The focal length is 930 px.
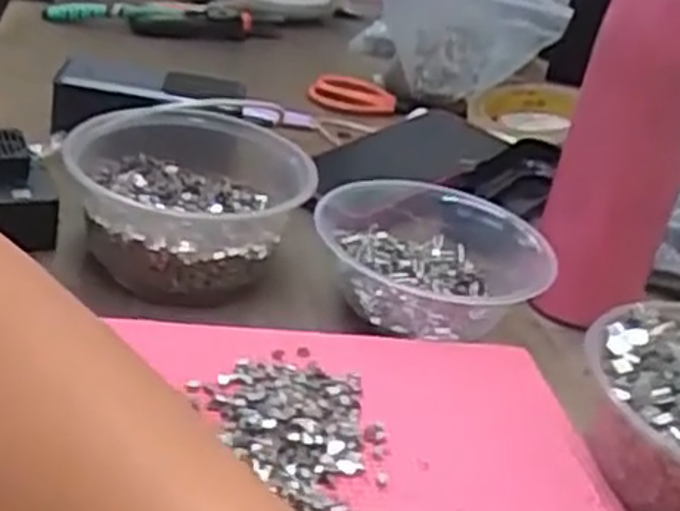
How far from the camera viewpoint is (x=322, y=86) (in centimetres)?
79.6

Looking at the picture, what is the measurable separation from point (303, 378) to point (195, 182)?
0.602 ft

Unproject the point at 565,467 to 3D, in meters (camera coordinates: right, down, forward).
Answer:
(0.094, 0.090, 0.419)

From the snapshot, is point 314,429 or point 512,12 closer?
point 314,429

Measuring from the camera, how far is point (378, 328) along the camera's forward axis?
49.7 centimetres

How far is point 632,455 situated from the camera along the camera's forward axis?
396 mm

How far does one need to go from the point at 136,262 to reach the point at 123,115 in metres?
0.118

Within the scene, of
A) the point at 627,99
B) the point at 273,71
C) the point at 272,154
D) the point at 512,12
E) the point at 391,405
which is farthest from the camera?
the point at 273,71

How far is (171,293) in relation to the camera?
0.471 m

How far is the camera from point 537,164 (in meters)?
0.669

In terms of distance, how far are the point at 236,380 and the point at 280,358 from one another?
30mm

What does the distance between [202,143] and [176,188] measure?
31 millimetres

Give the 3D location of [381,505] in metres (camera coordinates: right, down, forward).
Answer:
(0.015, 0.098, 0.373)

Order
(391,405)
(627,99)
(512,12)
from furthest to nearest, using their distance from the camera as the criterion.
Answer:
(512,12)
(627,99)
(391,405)

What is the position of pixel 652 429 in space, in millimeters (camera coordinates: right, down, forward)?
(118, 66, 381)

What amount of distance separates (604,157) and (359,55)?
1.514ft

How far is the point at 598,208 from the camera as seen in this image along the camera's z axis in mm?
526

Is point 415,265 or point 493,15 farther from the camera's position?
point 493,15

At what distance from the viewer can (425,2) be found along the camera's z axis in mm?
847

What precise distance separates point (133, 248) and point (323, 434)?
14.3cm

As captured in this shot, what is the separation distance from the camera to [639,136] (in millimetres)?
506

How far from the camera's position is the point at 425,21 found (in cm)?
88.2

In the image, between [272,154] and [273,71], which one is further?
[273,71]
